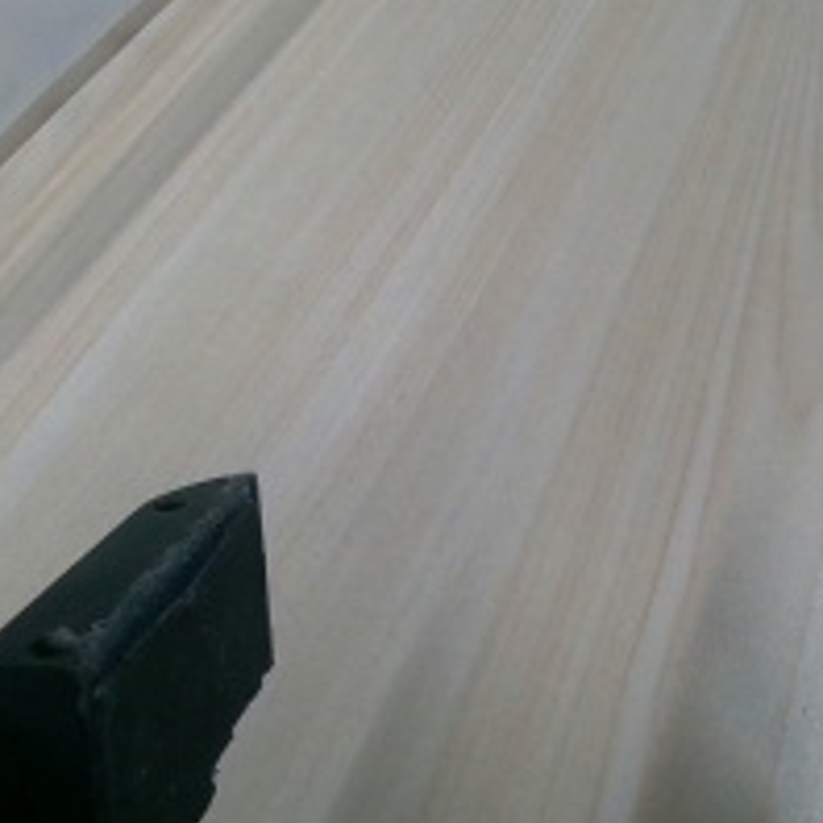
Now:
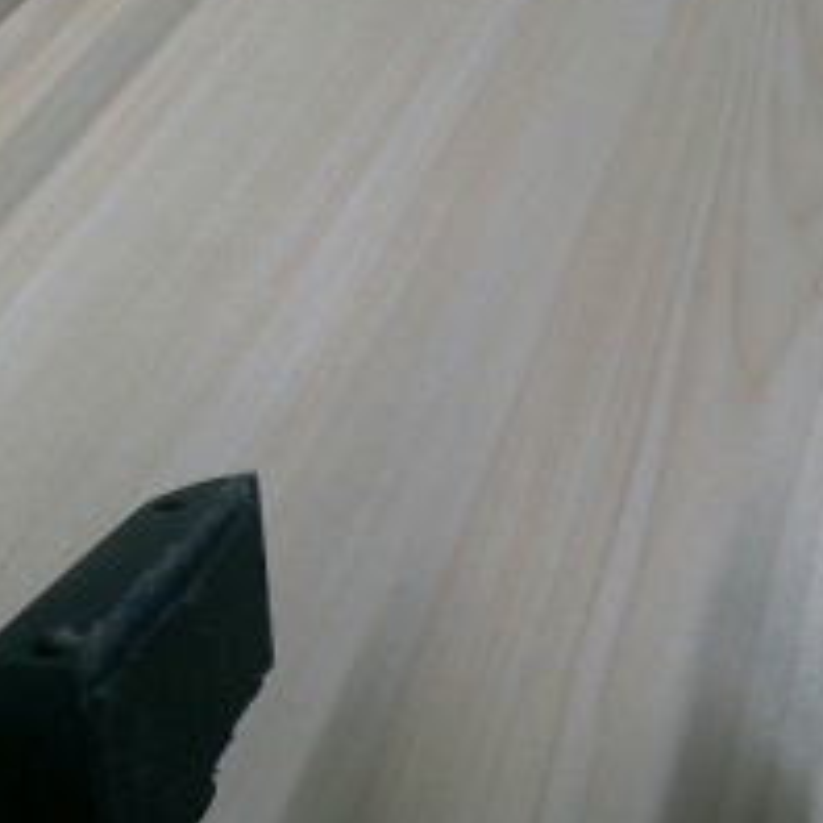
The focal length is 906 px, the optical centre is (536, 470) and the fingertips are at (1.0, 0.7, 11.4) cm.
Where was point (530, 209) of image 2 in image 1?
[584, 248]
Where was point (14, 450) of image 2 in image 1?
[108, 467]
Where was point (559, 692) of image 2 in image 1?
[612, 701]
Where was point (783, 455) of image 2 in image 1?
out of view
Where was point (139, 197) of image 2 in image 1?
[222, 234]
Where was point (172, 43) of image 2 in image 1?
[252, 91]
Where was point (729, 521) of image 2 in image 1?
[772, 545]
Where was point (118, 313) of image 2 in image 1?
[202, 342]
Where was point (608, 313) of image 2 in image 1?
[659, 348]
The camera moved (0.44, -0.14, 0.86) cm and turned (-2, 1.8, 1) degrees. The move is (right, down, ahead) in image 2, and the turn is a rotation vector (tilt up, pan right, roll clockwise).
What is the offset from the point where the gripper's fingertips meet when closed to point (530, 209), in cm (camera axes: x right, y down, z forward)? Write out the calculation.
In image 1: (584, 248)
Lens distortion: small
Corrected for the turn = (584, 248) rotated by (2, -1.8, -1) degrees = (552, 214)
Parallax in x = 552 − 530 = 22 px
Pixels from centre = 552 − 536 = 16 px
Depth = (focal length × move right − pixels from centre × move ahead) / parallax = (906 × 0.44 − 16 × 0.86) / 22 = (398.64 − 13.76) / 22 = 384.88 / 22 = 17.5 cm
Right of the camera = (x − centre x) × depth / focal length = (530 − 536) × 17.5 / 906 = -0.1 cm
Down from the camera = (y − centre y) × depth / focal length = (209 − 470) × 17.5 / 906 = -5.0 cm
Offset = (right, down, depth) − fingertips = (-0.1, -5.0, 17.5) − (1.0, 0.7, 11.4) = (-1.1, -5.7, 6.1) cm
Between the fingers? no
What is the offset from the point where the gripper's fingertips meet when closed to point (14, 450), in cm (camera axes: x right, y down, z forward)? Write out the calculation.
In image 1: (108, 467)
Lens distortion: small
Corrected for the turn = (108, 467) rotated by (2, -1.8, -1) degrees = (72, 443)
Parallax in x = 72 − 14 = 58 px
Pixels from centre = 72 − 536 = -464 px
Depth = (focal length × move right − pixels from centre × move ahead) / parallax = (906 × 0.44 − (-464) × 0.86) / 58 = (398.64 − (-399.04)) / 58 = 797.68 / 58 = 13.8 cm
Right of the camera = (x − centre x) × depth / focal length = (14 − 536) × 13.8 / 906 = -8.0 cm
Down from the camera = (y − centre y) × depth / focal length = (450 − 470) × 13.8 / 906 = -0.3 cm
Offset = (right, down, depth) − fingertips = (-8.0, -0.3, 13.8) − (1.0, 0.7, 11.4) = (-9.0, -1.0, 2.4) cm
Between the fingers? no
